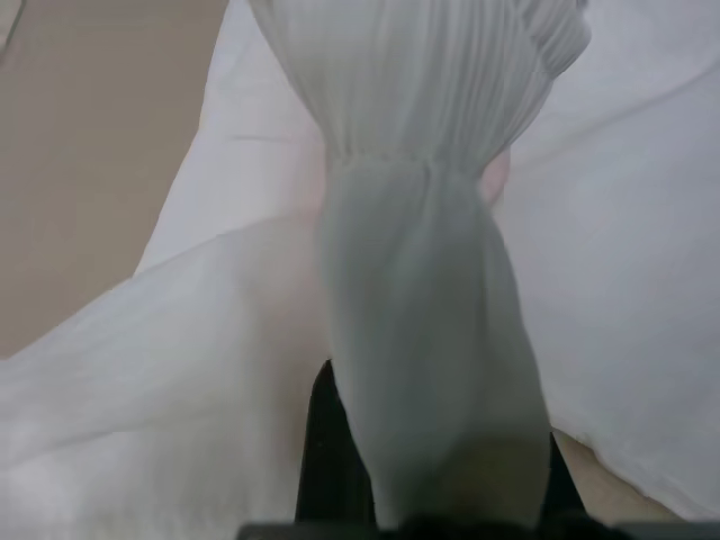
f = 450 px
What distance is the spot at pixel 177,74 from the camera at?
202 millimetres.
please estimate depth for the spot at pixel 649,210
169 millimetres.
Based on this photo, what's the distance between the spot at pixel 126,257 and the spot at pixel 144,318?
28 millimetres.
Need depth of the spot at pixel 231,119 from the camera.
188 millimetres.
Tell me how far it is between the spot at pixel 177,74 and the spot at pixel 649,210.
209 millimetres.
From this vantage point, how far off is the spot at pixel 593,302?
158 millimetres.
